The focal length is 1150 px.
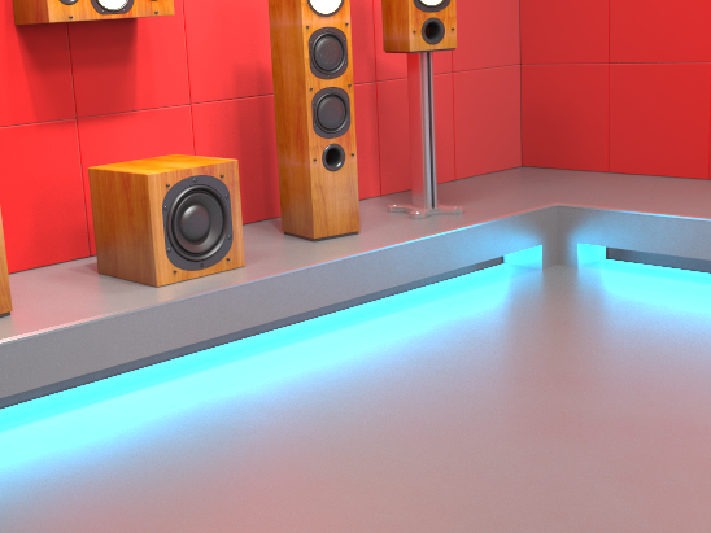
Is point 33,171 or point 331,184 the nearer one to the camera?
point 33,171

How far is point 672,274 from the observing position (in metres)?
4.51

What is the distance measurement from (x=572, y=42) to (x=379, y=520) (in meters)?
3.52

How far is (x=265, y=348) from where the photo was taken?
3.76 meters

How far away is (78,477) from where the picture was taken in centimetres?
274

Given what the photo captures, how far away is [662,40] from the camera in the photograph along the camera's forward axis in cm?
513

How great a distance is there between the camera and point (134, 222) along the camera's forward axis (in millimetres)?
3608

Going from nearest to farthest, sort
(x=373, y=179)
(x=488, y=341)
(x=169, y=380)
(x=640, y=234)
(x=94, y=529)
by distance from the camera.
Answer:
(x=94, y=529), (x=169, y=380), (x=488, y=341), (x=640, y=234), (x=373, y=179)

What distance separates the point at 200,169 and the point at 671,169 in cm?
246

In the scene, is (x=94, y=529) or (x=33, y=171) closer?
(x=94, y=529)

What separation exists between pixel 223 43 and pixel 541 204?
143 cm

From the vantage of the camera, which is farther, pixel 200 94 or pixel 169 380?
pixel 200 94

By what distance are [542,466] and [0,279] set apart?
163 centimetres

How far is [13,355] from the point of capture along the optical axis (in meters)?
3.06

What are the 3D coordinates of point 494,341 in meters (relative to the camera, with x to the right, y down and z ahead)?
(0.44, 0.24, 3.73)

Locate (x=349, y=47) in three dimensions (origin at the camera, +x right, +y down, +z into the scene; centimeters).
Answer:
(-2, -78, 413)

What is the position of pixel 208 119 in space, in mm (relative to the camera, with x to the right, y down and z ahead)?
(-566, -563, 4401)

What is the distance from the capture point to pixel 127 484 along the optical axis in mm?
2695

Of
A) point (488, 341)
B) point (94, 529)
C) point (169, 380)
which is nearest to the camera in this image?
point (94, 529)

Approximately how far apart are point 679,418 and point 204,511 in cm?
126

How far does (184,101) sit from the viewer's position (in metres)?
4.31

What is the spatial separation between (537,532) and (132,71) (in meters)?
2.46

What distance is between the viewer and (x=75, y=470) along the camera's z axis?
9.17 ft
